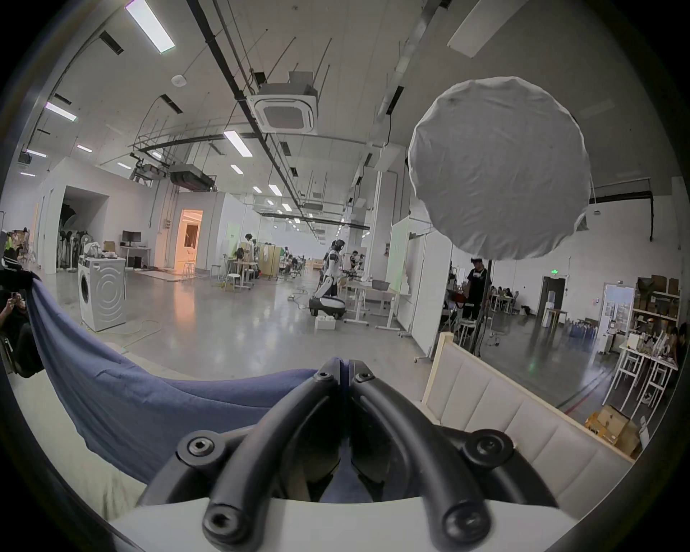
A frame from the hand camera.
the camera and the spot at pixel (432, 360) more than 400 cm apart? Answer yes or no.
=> no
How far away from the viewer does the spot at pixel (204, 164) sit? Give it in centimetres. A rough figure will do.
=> 519 cm
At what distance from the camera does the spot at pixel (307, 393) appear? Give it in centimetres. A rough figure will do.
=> 7 cm
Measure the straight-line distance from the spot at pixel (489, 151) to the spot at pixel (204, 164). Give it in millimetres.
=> 7836 mm
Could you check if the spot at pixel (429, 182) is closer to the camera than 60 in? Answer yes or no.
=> yes
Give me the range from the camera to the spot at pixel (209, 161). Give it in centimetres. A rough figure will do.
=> 527 cm
